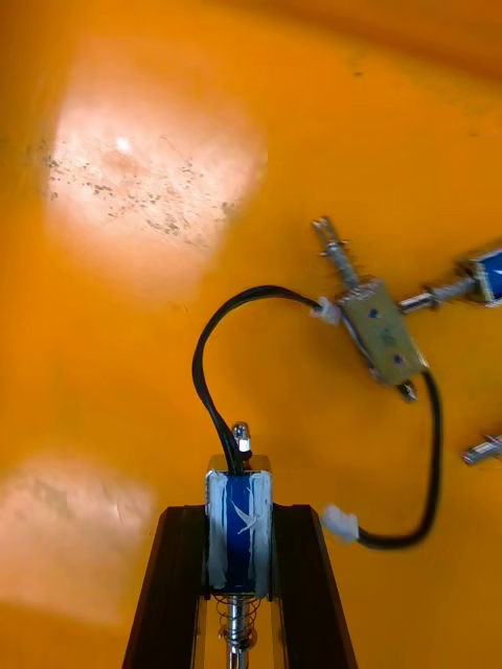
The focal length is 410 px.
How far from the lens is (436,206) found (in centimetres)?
12.4

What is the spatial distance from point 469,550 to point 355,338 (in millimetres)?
89

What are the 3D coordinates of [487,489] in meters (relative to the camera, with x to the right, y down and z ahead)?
(0.083, 0.056, 0.137)

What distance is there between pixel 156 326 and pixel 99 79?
76 millimetres

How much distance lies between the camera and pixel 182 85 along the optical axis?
0.121 metres

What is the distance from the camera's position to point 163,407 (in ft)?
0.441

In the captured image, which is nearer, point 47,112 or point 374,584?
point 47,112

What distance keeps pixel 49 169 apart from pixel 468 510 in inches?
6.92

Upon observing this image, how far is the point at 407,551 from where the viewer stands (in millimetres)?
141

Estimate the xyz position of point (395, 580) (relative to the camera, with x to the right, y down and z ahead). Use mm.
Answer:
(54, 90, 143)

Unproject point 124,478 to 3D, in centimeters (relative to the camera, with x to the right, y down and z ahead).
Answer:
(-3.9, 5.2, 13.9)

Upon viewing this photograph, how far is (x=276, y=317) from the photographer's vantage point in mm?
130

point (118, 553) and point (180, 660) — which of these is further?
point (118, 553)

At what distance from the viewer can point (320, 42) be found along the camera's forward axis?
11.8 cm

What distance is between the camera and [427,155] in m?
0.122

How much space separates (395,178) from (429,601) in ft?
0.477

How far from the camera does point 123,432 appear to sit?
136 millimetres

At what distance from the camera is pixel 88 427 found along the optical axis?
136 mm

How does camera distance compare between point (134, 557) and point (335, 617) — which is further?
point (134, 557)

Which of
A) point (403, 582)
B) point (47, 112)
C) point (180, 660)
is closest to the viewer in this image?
point (180, 660)

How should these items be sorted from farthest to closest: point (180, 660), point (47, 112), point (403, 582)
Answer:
1. point (403, 582)
2. point (47, 112)
3. point (180, 660)

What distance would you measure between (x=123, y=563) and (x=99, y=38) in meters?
0.171

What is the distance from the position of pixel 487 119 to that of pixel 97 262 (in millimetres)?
125
